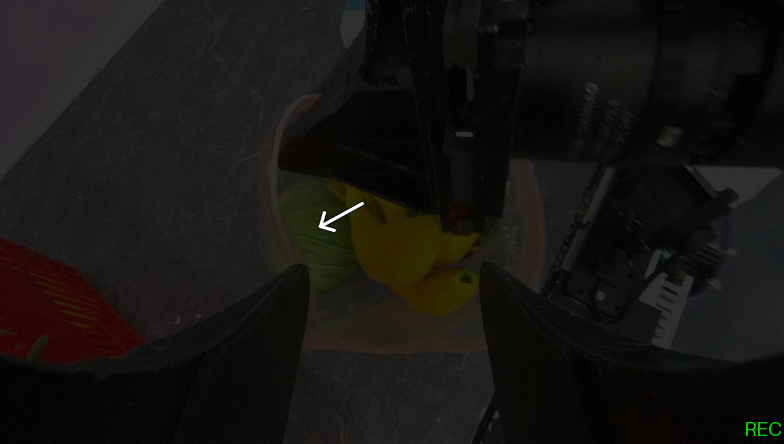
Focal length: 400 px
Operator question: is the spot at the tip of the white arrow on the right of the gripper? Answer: no
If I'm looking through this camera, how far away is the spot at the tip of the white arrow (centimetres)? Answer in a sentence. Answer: The estimated depth of the spot at the tip of the white arrow from the camera is 34.3 cm.
